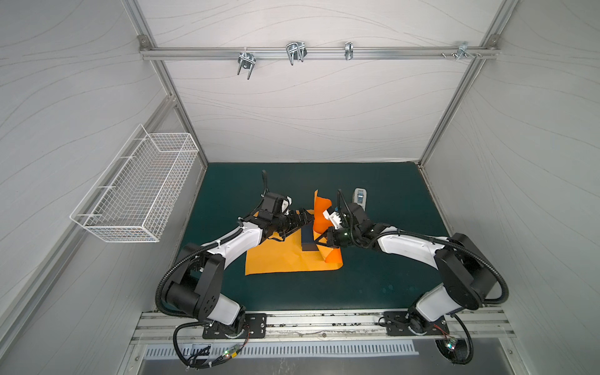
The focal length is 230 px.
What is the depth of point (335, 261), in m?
0.831
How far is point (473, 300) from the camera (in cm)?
44.8
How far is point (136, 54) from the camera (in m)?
0.783
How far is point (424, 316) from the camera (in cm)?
63.6
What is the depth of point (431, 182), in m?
1.227
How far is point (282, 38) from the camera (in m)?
0.810
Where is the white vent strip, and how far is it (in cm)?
(214, 351), 70.8 cm
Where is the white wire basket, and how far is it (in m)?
(132, 200), 0.693 m
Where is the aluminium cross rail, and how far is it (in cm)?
(147, 53), 79.1 cm
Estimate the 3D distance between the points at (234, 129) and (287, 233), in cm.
59.1
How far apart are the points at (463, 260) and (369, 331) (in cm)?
41.1
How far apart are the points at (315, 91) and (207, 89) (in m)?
0.453
